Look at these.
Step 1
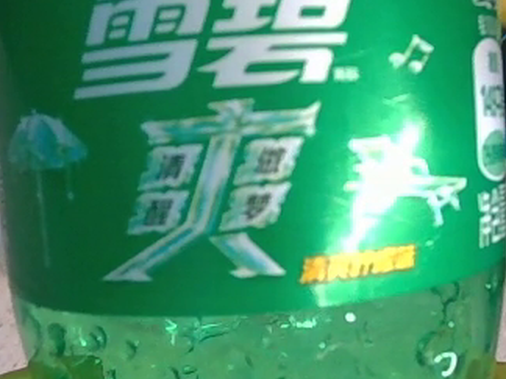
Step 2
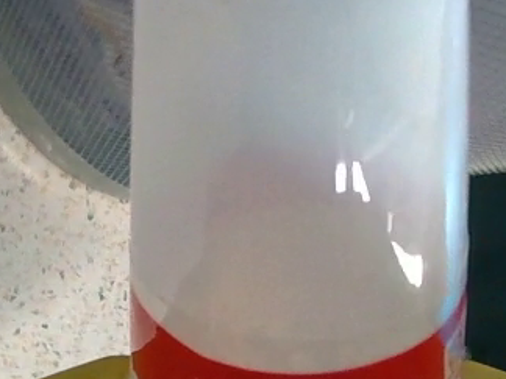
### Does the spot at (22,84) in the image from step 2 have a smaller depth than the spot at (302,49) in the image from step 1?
nope

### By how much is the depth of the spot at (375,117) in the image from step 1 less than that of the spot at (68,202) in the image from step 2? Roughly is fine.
225mm

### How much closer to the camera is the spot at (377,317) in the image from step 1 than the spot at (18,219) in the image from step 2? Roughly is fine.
198mm

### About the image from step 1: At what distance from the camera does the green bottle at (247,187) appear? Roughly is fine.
50mm

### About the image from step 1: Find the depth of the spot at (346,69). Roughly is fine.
50mm

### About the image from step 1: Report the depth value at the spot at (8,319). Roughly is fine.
326mm

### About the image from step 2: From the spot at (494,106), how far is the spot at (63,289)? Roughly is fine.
191mm

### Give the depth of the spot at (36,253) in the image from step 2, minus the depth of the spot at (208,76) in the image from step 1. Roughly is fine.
207mm

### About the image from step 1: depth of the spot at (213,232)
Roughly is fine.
51mm

